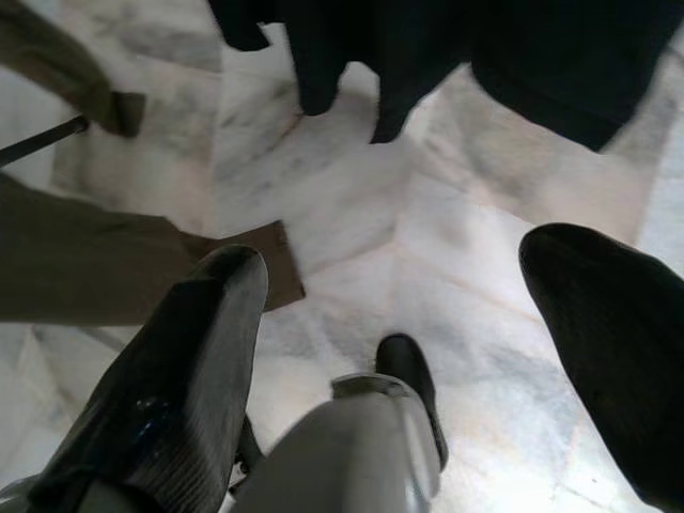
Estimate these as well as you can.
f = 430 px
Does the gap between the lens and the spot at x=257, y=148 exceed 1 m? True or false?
False.
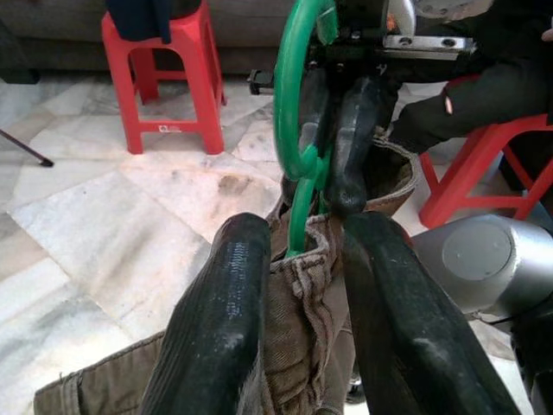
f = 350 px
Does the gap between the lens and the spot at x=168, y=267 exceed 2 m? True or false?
False.
